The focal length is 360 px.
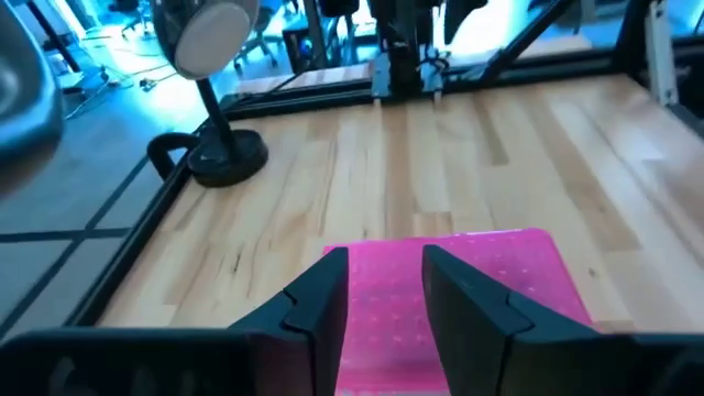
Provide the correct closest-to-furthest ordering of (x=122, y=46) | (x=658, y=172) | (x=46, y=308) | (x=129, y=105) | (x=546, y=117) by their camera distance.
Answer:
(x=658, y=172) → (x=546, y=117) → (x=46, y=308) → (x=129, y=105) → (x=122, y=46)

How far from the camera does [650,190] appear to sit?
1.308 feet

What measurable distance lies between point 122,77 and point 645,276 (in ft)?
14.955

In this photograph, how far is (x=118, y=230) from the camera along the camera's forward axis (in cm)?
194.5

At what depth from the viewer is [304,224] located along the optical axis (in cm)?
45.6

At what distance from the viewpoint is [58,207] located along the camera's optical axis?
222.7 centimetres

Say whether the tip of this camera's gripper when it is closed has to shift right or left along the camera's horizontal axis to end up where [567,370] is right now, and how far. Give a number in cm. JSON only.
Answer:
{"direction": "right", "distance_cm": 1.7}

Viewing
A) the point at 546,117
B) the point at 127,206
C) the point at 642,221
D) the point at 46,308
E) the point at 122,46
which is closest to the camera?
the point at 642,221

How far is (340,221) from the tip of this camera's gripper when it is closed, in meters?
0.341

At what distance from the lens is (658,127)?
479 mm

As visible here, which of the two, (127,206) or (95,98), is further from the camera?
(95,98)

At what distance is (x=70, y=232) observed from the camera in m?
1.999

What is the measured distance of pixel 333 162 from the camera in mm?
547

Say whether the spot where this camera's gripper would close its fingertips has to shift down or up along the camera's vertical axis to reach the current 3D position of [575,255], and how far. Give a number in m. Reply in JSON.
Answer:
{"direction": "down", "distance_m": 0.035}

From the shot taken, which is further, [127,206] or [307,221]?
[127,206]

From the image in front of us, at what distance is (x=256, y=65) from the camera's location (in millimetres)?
3301

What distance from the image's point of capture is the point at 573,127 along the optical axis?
20.05 inches

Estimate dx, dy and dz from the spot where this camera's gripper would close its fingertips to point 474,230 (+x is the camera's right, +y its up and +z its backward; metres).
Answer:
(0.125, -0.013, -0.291)

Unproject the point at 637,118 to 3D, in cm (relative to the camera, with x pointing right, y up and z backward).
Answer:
(40.2, 11.9, -50.1)

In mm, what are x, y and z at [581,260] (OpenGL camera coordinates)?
(225, -58, -350)

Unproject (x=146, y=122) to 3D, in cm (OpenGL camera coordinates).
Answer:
(-174.2, 66.4, -296.9)

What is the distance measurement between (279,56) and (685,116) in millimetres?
3325

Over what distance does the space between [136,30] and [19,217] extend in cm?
339.1

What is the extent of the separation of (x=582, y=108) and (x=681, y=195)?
0.205 meters

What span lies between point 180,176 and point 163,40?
0.247 m

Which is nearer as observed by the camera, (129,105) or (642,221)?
(642,221)

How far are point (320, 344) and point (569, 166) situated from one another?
48.2 cm
